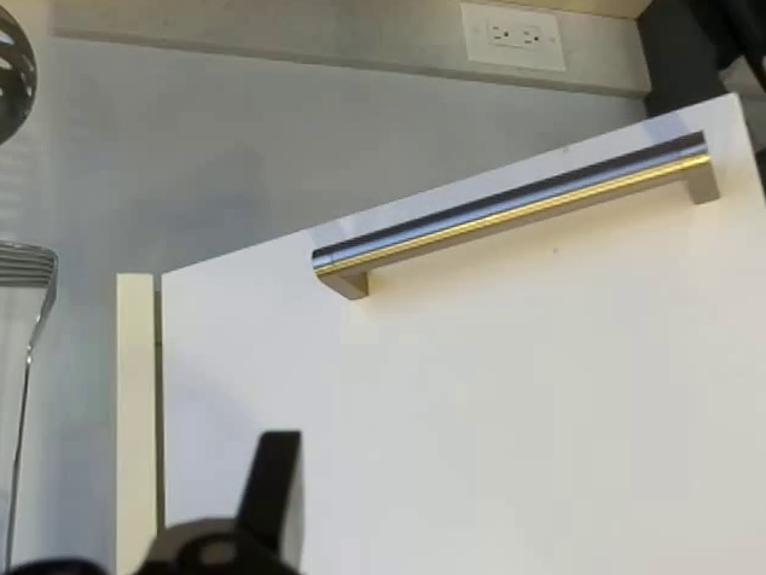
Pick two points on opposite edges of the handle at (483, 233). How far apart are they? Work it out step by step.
Real span ~ 16.9 cm
Edges: (324, 283), (711, 164)
Span in pixels = sqrt((711 - 324)**2 + (283 - 164)**2) = 405 px
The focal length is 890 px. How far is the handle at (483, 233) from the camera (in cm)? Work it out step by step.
Distance = focal length * real span / span in pixels = 890 * 16.9 / 405 = 37.1 cm
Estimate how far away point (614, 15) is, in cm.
112.5
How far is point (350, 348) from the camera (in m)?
0.421
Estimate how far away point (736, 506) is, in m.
0.333
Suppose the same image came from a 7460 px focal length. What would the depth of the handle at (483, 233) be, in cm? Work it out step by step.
Distance = focal length * real span / span in pixels = 7460 * 16.9 / 405 = 311.3 cm
